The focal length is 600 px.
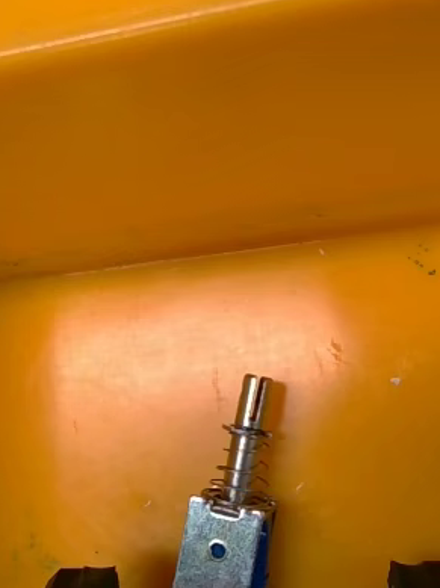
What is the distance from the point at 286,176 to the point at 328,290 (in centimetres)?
3.3

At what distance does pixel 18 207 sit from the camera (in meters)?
0.10

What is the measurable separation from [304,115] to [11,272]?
0.265 feet

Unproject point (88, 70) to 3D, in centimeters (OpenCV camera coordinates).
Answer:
(-1.4, -2.5, 6.7)

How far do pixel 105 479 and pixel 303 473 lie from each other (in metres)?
0.04

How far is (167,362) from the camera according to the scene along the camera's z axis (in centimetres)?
12.4

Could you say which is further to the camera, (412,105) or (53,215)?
(53,215)

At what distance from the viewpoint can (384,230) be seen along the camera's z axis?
0.12 metres

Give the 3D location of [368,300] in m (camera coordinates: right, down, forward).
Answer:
(0.029, 0.001, 0.116)

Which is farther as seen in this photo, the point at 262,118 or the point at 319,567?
the point at 319,567

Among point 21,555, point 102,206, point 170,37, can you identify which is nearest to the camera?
point 170,37

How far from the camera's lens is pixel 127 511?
0.12m

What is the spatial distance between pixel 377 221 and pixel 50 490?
86mm

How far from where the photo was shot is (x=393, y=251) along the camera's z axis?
117mm

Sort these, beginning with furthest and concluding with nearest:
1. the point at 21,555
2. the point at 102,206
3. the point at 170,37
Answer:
the point at 21,555 > the point at 102,206 > the point at 170,37

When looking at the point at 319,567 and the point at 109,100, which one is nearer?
the point at 109,100

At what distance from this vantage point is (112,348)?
0.13 metres

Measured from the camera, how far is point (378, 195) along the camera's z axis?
103 mm

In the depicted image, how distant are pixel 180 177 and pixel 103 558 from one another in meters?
0.08

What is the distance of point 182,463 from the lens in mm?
119

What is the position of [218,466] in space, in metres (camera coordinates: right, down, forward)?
(0.000, 0.034, 0.116)

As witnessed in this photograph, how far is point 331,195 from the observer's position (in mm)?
102

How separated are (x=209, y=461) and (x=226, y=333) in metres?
0.03
